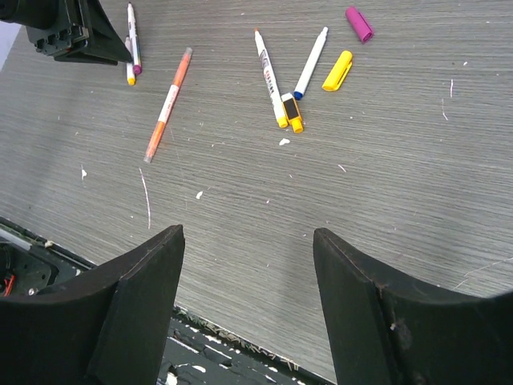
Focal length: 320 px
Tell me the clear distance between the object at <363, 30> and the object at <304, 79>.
2.0cm
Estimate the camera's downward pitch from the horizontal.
64°
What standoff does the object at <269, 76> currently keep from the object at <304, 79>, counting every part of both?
1.3cm
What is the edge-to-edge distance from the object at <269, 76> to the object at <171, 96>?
8.8cm
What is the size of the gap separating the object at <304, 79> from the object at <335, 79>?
1.7cm
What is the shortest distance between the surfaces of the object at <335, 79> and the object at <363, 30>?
1.5cm
